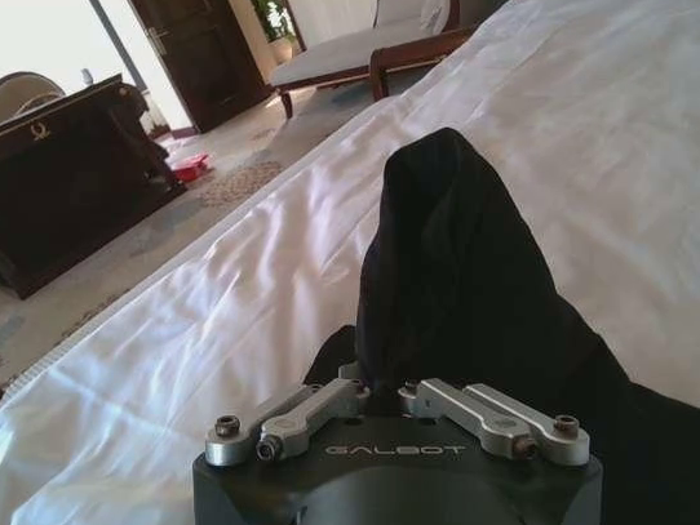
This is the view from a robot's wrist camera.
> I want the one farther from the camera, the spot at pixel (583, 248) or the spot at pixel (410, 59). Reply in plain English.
Measured from the camera, the farther of the spot at pixel (583, 248) and the spot at pixel (410, 59) is the spot at pixel (410, 59).
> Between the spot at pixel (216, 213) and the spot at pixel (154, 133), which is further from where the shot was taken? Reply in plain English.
Comparing how far the spot at pixel (154, 133) and the spot at pixel (216, 213) are from the camera, the farther is the spot at pixel (154, 133).
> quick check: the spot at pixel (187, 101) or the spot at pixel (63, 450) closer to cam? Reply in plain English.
Depth-wise, of the spot at pixel (187, 101) and the spot at pixel (63, 450), the nearer is the spot at pixel (63, 450).
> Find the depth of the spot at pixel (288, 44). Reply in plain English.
From where the picture was taken, the spot at pixel (288, 44) is about 5.31 meters away.
